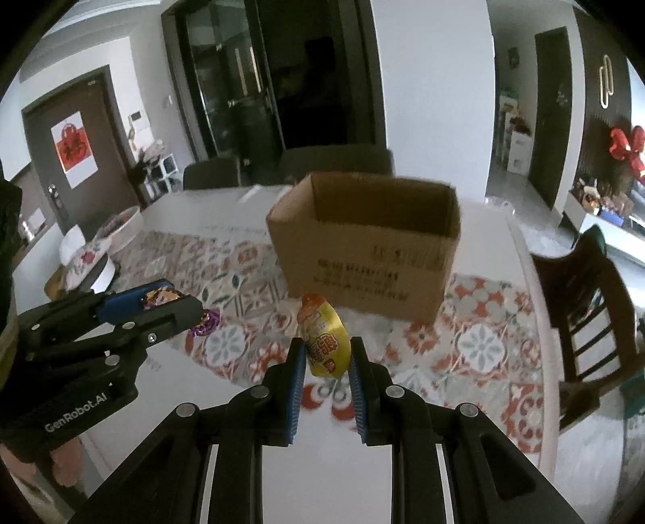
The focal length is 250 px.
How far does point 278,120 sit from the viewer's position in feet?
4.661

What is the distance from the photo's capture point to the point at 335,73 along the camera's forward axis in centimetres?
113.9

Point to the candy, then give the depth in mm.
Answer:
[161,296], 129 mm

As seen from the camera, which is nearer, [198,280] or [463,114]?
[198,280]

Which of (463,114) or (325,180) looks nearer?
(325,180)

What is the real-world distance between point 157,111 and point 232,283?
86.92 inches

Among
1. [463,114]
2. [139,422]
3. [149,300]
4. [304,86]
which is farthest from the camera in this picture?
[304,86]

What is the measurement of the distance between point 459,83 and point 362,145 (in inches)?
31.82

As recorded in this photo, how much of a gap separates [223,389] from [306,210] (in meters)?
0.301

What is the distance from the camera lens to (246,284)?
0.441m

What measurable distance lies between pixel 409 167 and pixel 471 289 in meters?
1.120

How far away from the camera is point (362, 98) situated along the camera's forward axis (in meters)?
1.164

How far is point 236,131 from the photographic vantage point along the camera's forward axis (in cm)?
156.5

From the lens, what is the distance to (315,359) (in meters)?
0.104

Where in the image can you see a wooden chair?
(589, 306)

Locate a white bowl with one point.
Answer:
(117,225)

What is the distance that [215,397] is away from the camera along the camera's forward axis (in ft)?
0.938

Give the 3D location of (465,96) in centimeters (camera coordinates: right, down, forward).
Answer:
(68.8, -89.6, 84.2)

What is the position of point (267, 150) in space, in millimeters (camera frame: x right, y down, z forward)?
(-428, -926, 1601)

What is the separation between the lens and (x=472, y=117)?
902mm
